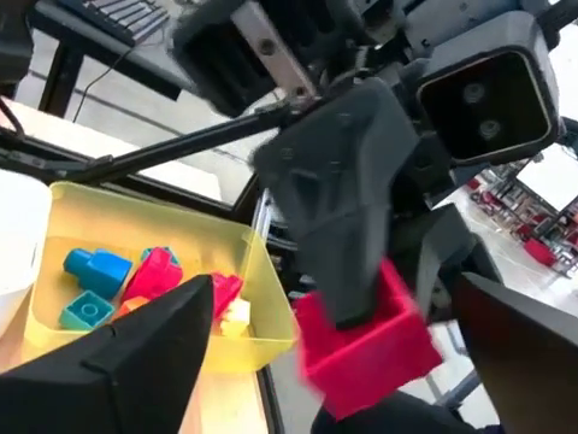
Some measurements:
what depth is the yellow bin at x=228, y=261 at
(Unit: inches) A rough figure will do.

The depth is 22 inches.

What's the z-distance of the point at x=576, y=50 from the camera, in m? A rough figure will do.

The camera is 3.82 metres from the point at x=576, y=50.

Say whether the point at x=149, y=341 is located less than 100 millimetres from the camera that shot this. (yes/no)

Yes.

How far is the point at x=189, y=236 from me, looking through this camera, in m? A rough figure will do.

The depth is 0.52 metres.

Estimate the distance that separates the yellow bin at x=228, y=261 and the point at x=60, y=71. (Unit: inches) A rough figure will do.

~44 inches

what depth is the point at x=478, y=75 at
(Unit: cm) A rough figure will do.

That's 15 centimetres.

